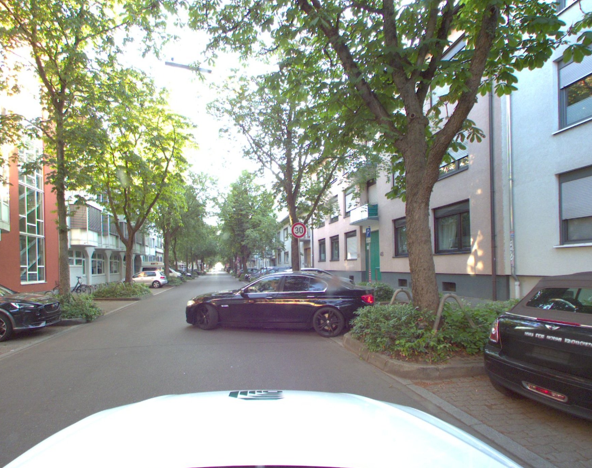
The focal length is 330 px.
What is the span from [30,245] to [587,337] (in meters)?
23.8

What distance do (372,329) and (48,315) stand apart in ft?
25.1

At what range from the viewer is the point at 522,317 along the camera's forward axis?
11.9ft

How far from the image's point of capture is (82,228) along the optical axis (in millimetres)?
22193

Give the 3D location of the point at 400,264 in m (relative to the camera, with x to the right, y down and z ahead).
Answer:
(5.03, 1.54, 17.10)

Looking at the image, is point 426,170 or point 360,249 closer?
point 426,170

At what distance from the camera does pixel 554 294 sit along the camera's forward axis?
3.79 meters

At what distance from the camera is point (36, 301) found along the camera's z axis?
716cm

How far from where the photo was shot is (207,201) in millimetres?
30570

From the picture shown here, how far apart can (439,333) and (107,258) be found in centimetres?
3186

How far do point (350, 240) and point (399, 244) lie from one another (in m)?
5.99

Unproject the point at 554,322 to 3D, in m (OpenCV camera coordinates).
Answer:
(2.39, 0.84, 3.38)

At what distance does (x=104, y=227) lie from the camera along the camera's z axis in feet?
87.0

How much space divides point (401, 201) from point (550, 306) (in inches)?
558

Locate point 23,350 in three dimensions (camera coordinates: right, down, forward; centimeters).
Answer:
(-559, 233, 584)

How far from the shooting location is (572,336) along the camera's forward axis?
311cm

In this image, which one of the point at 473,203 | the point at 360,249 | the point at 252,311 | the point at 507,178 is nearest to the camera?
the point at 252,311

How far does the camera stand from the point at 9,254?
15.3 meters

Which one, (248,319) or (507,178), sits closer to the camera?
(248,319)

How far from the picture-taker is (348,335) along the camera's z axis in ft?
21.0

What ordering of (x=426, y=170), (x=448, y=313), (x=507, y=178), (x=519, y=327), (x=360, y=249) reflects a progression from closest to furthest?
(x=519, y=327) < (x=426, y=170) < (x=448, y=313) < (x=507, y=178) < (x=360, y=249)

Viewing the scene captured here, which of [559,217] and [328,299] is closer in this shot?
[328,299]

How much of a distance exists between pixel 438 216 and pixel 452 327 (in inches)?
373
